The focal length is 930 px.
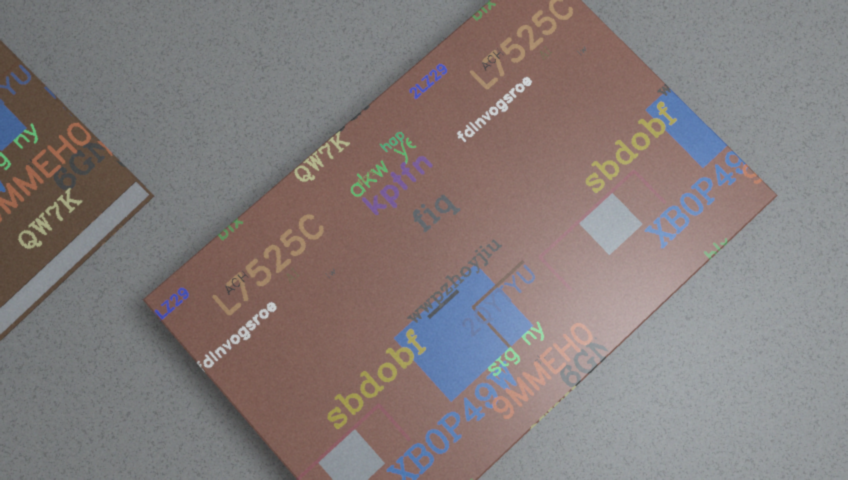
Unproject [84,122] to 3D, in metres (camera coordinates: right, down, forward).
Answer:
(-0.160, -0.055, 0.436)

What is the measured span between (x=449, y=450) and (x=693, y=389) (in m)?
0.115

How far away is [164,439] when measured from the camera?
1.343ft

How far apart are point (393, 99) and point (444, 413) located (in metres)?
0.139

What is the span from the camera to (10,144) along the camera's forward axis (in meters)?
0.404

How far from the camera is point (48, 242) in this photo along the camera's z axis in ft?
1.299

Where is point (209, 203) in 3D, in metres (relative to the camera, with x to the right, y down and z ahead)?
(-0.099, -0.017, 0.429)

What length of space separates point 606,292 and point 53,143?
9.77 inches

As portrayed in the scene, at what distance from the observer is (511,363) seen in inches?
15.34

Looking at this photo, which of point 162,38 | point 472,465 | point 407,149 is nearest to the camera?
point 472,465

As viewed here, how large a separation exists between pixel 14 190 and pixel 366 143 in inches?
6.03

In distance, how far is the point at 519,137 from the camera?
0.408 meters

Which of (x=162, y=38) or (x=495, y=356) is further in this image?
(x=162, y=38)

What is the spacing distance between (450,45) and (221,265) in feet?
0.461

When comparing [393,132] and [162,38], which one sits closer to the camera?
[393,132]

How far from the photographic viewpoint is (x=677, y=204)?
0.402 metres

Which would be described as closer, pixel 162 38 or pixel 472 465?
pixel 472 465

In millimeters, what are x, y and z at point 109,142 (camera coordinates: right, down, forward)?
(-147, -46, 434)

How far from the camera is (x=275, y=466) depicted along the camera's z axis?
0.407 meters

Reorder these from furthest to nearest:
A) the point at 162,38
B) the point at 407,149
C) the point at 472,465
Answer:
the point at 162,38 > the point at 407,149 > the point at 472,465

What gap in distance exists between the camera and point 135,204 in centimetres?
42.5

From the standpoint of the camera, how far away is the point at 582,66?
0.414 m

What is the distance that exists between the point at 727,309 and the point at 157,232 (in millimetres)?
263
